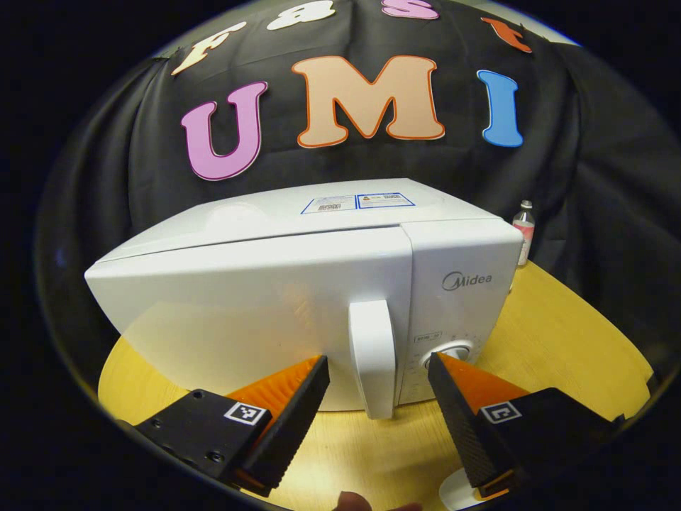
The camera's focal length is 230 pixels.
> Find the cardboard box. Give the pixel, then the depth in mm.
I can't see the cardboard box here.
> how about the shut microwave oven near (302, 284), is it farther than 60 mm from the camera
yes
